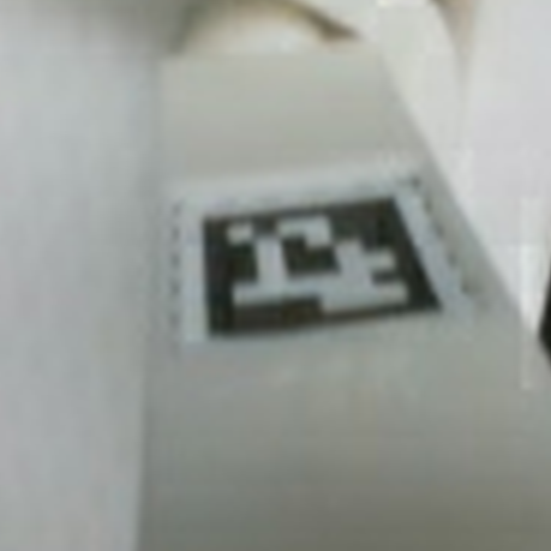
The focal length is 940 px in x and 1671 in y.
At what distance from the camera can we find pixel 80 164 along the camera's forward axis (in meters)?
0.165

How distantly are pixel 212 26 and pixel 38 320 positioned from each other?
1.75 inches

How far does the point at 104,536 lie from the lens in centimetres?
17.8

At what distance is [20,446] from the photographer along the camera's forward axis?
17.3 centimetres

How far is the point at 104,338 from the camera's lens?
17.1 centimetres

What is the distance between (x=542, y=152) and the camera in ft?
0.492

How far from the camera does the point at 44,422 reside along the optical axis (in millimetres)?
172

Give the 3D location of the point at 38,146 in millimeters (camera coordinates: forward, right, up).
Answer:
(164, -41, 12)

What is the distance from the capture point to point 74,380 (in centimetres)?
17.2

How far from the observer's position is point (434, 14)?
0.144 meters

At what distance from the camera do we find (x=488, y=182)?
150 millimetres

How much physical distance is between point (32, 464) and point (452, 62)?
0.086m

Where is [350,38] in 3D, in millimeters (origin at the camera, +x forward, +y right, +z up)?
(147, 12, 21)

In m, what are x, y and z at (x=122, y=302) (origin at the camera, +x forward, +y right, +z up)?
(0.171, -0.027, -0.003)

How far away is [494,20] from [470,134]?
0.034ft
